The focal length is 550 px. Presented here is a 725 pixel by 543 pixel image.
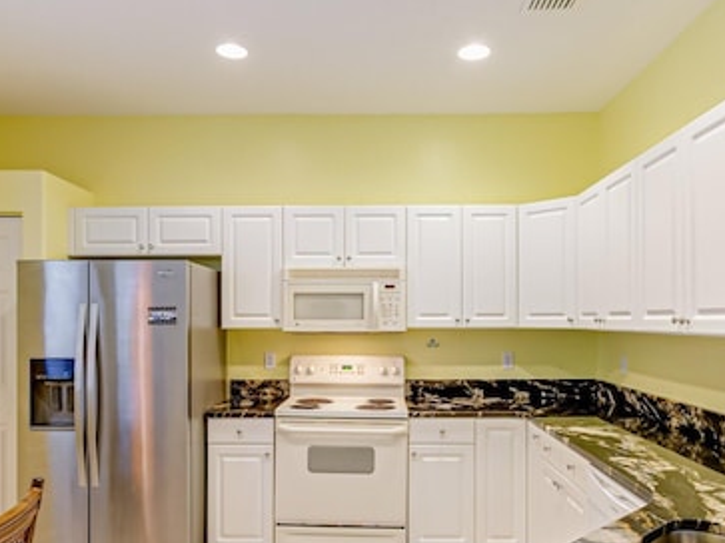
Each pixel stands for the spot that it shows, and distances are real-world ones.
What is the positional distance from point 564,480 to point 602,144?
2293 millimetres

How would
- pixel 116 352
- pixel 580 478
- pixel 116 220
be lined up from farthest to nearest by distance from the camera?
pixel 116 220 > pixel 116 352 > pixel 580 478

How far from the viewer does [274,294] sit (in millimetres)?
3561

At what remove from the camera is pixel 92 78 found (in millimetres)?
3334

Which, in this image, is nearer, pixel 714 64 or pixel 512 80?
pixel 714 64

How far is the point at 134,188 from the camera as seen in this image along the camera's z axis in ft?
12.8

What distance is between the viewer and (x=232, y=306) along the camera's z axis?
3.57 metres

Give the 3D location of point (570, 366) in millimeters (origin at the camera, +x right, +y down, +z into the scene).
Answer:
(1441, 666, 3706)

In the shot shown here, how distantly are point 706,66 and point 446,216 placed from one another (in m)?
1.55

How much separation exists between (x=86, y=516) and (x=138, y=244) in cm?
166

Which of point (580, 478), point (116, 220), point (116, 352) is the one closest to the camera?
point (580, 478)

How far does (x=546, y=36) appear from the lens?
280 cm

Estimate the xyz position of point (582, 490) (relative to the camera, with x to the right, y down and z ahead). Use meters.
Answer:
(0.99, 0.99, 2.36)

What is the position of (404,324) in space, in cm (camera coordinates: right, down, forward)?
(27, 35, 345)

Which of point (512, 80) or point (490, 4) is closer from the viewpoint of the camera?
point (490, 4)

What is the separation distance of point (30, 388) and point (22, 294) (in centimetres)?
53

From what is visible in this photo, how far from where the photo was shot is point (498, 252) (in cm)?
351

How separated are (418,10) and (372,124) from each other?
1.32 metres

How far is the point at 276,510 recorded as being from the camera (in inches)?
126

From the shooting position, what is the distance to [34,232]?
334 centimetres

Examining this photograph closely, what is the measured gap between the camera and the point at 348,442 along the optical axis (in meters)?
3.18

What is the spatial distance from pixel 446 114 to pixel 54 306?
2731 mm

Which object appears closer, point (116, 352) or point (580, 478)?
point (580, 478)
